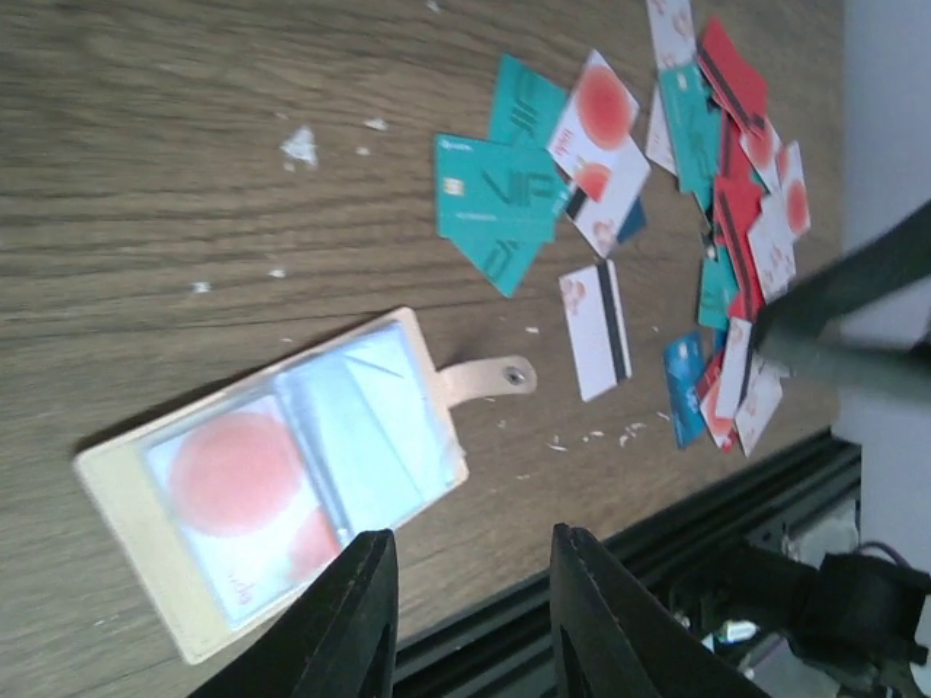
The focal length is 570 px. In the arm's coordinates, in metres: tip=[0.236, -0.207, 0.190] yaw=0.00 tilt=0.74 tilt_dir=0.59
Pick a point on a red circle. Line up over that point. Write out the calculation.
Red circle: pixel (237, 473)
Going straight down, the gripper lands at: (213, 421)
Gap right in the picture: about 0.009 m
Gap up in the picture: about -0.023 m
Picture right, in the arm's axes = (cos(yaw), sin(yaw)) = (cos(0.00), sin(0.00)) = (1.000, 0.000)
Picture up, in the arm's axes = (-sin(yaw), cos(yaw)) = (0.000, 1.000)
Move = gap right * picture right + gap up * picture up = 0.009 * (1.000, 0.000) + (-0.023) * (0.000, 1.000) = (0.009, -0.023) m
Goal = tip + move = (0.236, -0.207) + (0.009, -0.023) = (0.245, -0.230) m
Length of the move = sqrt(0.009^2 + (-0.023)^2) = 0.025 m
Lined up already (within 0.02 m)? 0.025 >= 0.02, so no
